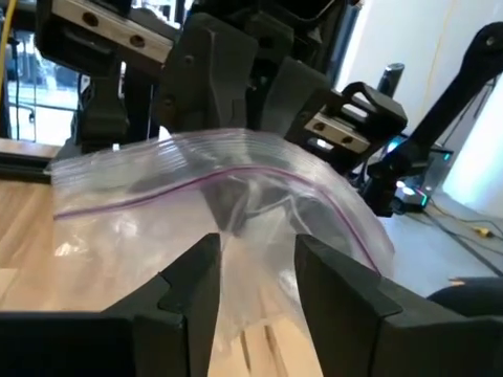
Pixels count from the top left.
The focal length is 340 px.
end effector tip to the bag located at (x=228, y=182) distance (centimetres)	2.7
